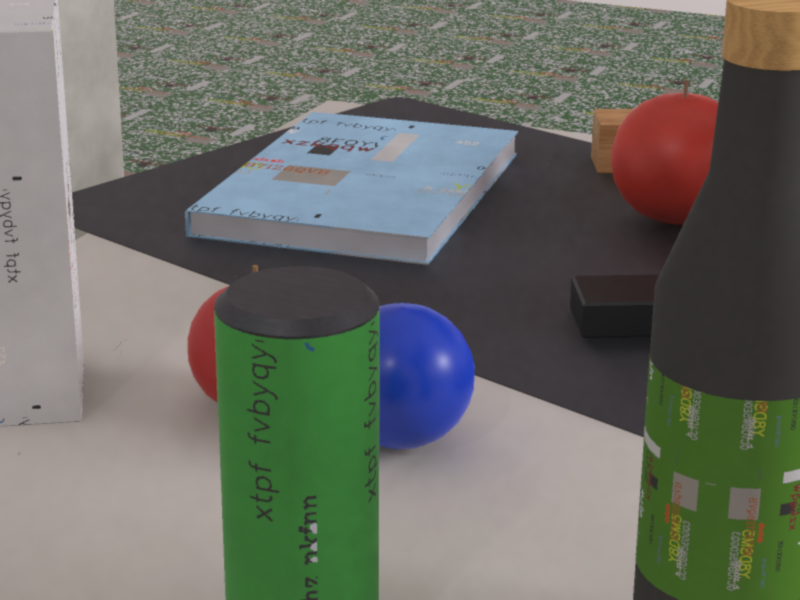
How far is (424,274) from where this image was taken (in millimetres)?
912

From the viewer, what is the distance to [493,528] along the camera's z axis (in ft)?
2.174

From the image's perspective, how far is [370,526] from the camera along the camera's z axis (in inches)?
21.88

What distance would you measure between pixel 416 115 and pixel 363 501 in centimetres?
67.9

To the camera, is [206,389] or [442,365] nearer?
[442,365]

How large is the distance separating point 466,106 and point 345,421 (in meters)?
3.978

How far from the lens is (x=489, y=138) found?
3.578 ft

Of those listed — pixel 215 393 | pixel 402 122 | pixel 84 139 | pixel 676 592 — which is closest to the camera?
pixel 676 592

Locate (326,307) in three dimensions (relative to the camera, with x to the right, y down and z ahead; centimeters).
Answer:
(-2.3, 0.2, 52.4)

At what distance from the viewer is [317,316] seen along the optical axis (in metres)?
0.518

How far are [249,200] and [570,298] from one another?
21.5 centimetres

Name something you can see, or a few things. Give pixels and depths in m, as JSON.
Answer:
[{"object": "ball", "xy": [420, 376], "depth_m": 0.689}, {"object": "block", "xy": [613, 305], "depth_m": 0.826}]

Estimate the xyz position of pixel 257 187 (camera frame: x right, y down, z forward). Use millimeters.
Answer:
(-85, -67, 996)

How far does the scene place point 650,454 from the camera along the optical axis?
540 millimetres

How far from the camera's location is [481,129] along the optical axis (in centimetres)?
110.9

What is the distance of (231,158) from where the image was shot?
1101 millimetres

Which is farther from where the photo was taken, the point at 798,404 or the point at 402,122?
the point at 402,122

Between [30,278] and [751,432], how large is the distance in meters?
0.339
